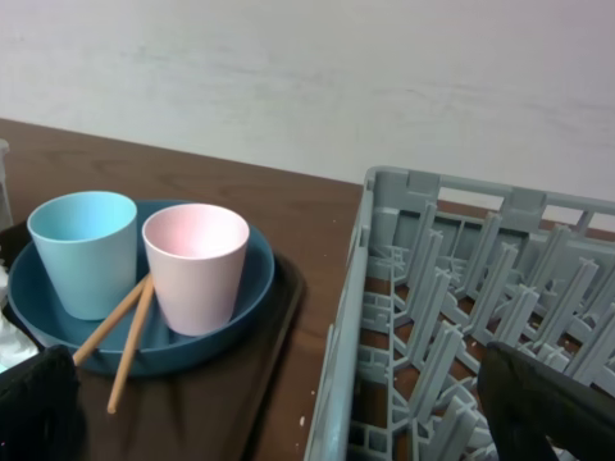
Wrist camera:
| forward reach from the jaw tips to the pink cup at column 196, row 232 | 22.5 cm |
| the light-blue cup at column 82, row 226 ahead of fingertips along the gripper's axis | 23.0 cm |
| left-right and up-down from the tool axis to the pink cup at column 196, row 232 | 5.7 cm to the left, 6.7 cm down |
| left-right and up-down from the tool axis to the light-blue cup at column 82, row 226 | 15.0 cm to the left, 6.5 cm down |
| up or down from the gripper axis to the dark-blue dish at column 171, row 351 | down |
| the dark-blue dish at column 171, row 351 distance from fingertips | 18.7 cm |
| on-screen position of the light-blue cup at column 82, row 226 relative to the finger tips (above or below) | above |
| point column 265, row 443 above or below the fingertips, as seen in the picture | below |
